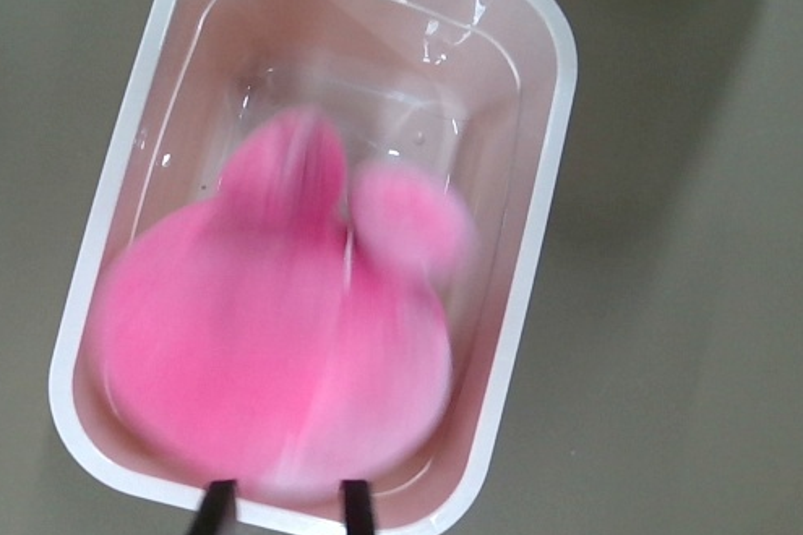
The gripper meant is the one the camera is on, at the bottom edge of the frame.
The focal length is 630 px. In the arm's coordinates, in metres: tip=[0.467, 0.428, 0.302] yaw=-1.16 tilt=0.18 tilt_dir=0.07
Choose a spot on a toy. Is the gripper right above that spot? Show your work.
Toy: at (279, 365)
Where the gripper would land: (287, 433)
Offset right in the picture: about -0.003 m
Offset up in the picture: about 0.031 m
Picture right, in the arm's axes = (cos(yaw), sin(yaw)) = (cos(-1.16), sin(-1.16)) = (0.399, -0.917)
Picture up, in the arm's axes = (-sin(yaw), cos(yaw)) = (0.917, 0.399)
Move = offset right * picture right + offset up * picture up = -0.003 * (0.399, -0.917) + 0.031 * (0.917, 0.399) = (0.027, 0.015) m
Goal = tip + move = (0.467, 0.428) + (0.027, 0.015) = (0.494, 0.443) m
Distance to move = sqrt(0.027^2 + 0.015^2) = 0.031 m
Lined up (within 0.02 m)? 0.031 >= 0.02, so no
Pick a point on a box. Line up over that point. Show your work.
Box: at (521, 268)
Where the gripper would land: (287, 433)
Offset right in the picture: about 0.129 m
Offset up in the picture: about 0.078 m
Picture right, in the arm's axes = (cos(yaw), sin(yaw)) = (cos(-1.16), sin(-1.16)) = (0.399, -0.917)
Picture up, in the arm's axes = (-sin(yaw), cos(yaw)) = (0.917, 0.399)
Move = offset right * picture right + offset up * picture up = 0.129 * (0.399, -0.917) + 0.078 * (0.917, 0.399) = (0.123, -0.087) m
Goal = tip + move = (0.467, 0.428) + (0.123, -0.087) = (0.590, 0.341) m
Distance to move = sqrt(0.123^2 + (-0.087)^2) = 0.151 m
Already lined up (within 0.02 m)? 0.151 >= 0.02, so no
